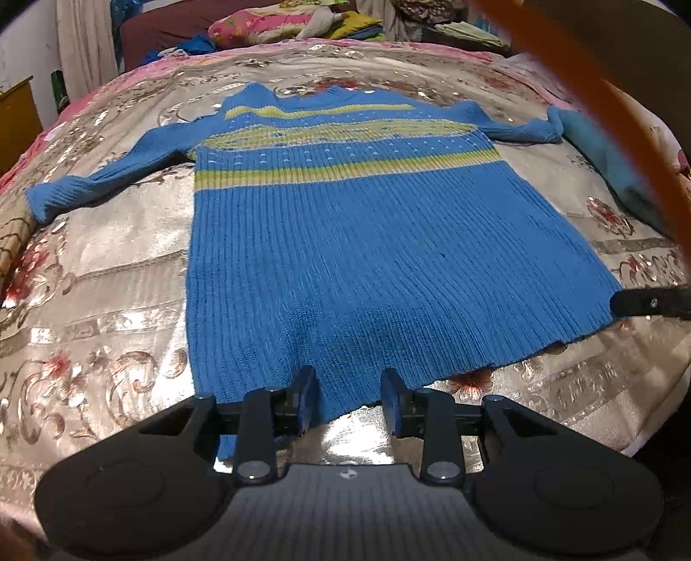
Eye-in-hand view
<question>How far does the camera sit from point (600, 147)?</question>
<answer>The camera is 35.0cm from point (600, 147).</answer>
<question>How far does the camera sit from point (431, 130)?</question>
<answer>The camera is 34.4cm from point (431, 130).</answer>
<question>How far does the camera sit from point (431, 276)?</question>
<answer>The camera is 20.9cm from point (431, 276).</answer>
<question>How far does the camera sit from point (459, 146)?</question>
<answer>The camera is 32.3cm from point (459, 146).</answer>
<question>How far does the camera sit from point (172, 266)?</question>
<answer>The camera is 20.9cm from point (172, 266).</answer>
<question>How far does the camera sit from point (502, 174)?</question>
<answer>The camera is 29.9cm from point (502, 174).</answer>
